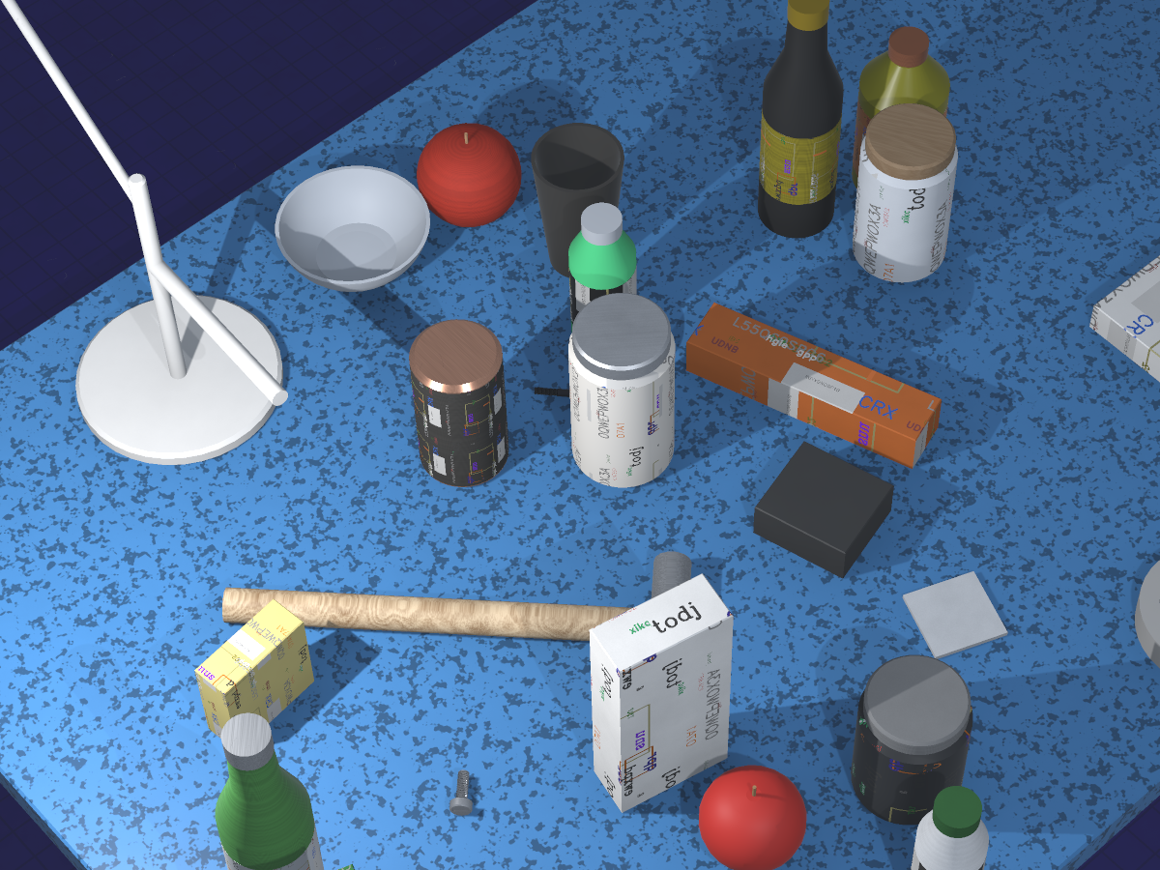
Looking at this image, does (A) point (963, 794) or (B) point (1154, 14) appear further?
(B) point (1154, 14)

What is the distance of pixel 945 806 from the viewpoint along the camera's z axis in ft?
5.893

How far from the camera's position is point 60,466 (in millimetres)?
2126

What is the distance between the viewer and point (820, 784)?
1.956 meters

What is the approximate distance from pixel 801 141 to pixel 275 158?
1364 mm

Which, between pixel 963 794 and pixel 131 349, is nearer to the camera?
pixel 963 794

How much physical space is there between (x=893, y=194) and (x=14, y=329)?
1430mm

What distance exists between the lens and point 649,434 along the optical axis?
205.3 cm

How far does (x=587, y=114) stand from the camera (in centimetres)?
232.2

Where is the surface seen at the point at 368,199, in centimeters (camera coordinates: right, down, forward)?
(-16.5, -18.4, 225.1)

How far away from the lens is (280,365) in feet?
7.094

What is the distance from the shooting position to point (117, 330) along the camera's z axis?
7.162 ft

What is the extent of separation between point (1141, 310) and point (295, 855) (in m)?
0.783

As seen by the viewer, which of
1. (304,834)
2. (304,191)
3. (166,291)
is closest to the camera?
(304,834)

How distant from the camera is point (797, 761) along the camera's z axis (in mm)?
1967

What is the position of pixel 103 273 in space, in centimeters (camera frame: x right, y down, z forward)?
(-54.6, -18.6, 330.6)

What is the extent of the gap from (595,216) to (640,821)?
446 mm

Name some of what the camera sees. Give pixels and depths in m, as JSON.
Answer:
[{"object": "jar", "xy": [622, 390], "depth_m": 2.002}, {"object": "hammer", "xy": [447, 609], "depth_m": 2.015}]
